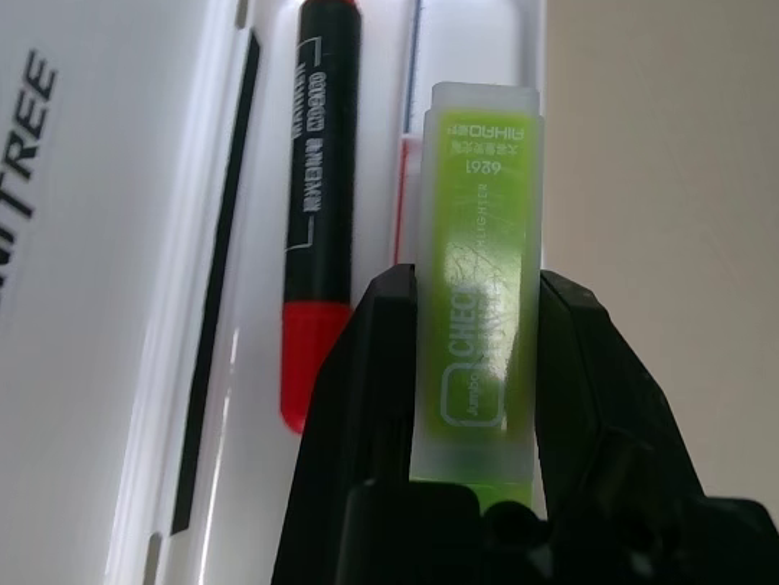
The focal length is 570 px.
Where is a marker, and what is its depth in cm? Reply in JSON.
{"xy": [318, 249], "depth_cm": 14.8}
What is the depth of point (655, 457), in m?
0.073
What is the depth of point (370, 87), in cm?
17.1
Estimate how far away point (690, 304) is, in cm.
15.2
